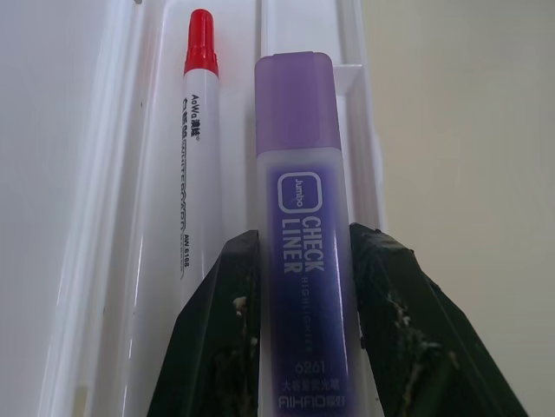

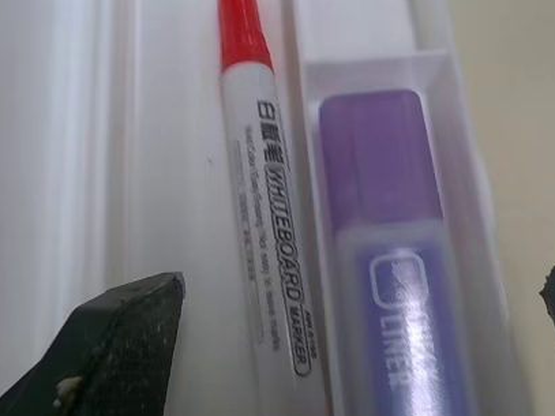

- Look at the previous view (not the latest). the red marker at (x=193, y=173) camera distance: 13 centimeters
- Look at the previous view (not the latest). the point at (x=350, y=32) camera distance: 16 centimeters
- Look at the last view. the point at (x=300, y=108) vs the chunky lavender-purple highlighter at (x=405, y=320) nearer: The chunky lavender-purple highlighter at (x=405, y=320)
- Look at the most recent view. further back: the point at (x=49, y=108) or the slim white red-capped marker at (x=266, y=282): The point at (x=49, y=108)
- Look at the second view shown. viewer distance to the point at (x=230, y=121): 15 centimeters
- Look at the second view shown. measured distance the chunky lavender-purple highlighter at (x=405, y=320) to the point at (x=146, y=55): 11 centimeters
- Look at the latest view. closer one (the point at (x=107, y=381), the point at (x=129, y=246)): The point at (x=107, y=381)
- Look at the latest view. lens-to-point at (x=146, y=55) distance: 17 centimeters
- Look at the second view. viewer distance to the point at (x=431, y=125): 15 centimeters
